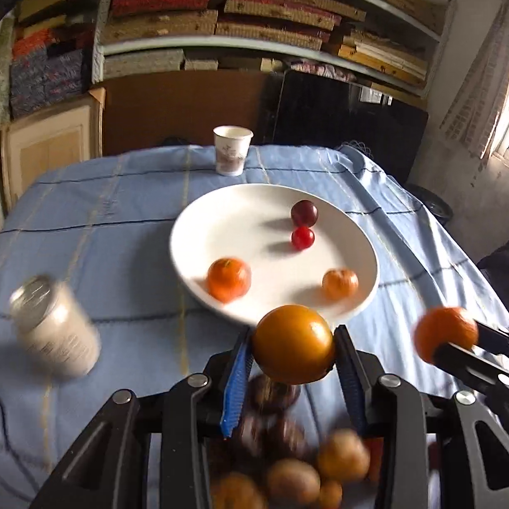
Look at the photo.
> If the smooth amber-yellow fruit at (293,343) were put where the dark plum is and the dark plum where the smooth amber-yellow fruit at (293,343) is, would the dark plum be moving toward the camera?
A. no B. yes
B.
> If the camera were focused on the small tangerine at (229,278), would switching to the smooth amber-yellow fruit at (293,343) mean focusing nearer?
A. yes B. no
A.
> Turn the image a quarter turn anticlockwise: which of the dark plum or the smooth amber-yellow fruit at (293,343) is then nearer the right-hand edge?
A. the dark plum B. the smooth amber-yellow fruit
B.
